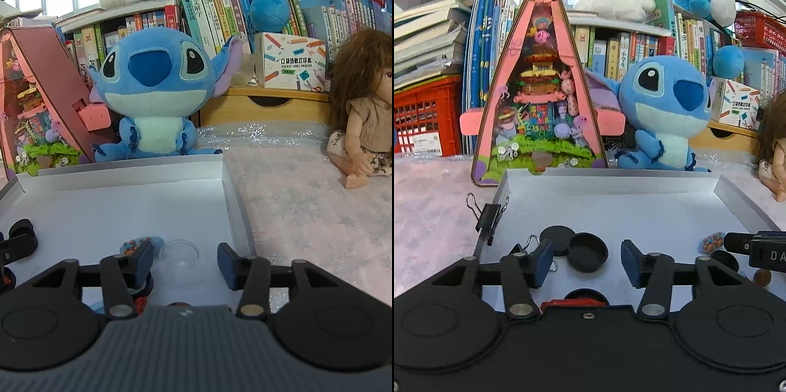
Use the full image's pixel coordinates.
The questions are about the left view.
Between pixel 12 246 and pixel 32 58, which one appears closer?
pixel 12 246

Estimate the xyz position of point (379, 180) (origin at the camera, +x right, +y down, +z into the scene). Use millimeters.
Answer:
(278, -21, 255)

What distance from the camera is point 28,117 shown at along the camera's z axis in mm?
246

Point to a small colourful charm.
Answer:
[137, 244]

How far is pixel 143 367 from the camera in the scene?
0.036 meters

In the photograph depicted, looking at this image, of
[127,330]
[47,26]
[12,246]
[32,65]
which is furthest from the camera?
[47,26]

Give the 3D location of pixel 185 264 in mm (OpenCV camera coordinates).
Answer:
(-8, 56, 178)

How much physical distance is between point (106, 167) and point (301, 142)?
29.9 centimetres

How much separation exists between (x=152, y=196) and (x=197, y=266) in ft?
0.338

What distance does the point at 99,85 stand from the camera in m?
0.237

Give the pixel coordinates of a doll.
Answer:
(377, 115)

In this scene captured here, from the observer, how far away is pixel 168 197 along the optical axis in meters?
0.245

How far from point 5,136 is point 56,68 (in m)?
0.129

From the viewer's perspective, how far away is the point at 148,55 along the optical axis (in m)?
0.201

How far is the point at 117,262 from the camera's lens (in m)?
0.086

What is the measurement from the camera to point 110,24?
11.24 inches

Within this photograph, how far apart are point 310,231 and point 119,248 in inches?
7.11

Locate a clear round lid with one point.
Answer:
(179, 252)

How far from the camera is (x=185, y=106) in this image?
0.819 feet

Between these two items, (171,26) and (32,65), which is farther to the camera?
(171,26)
